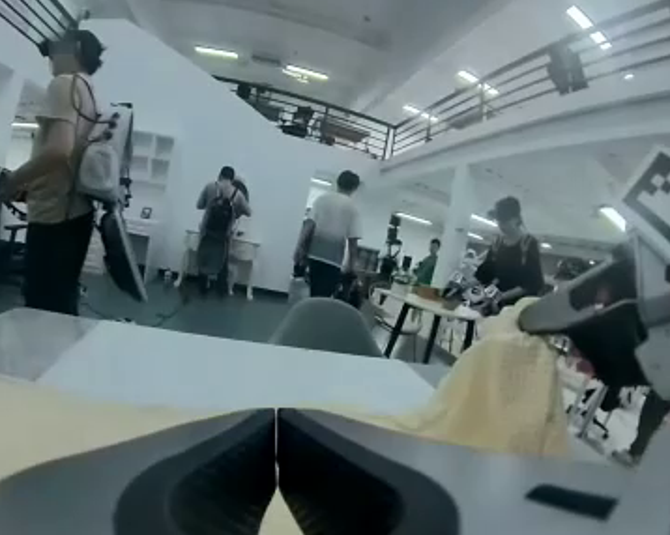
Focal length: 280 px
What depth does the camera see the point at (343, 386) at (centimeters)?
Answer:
about 52.9 cm
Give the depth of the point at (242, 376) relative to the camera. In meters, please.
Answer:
about 0.456 m
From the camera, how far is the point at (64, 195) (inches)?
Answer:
about 28.4 in
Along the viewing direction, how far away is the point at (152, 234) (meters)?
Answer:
about 2.933 m
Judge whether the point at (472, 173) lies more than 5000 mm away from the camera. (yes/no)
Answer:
no
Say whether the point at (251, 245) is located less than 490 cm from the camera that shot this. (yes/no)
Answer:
yes
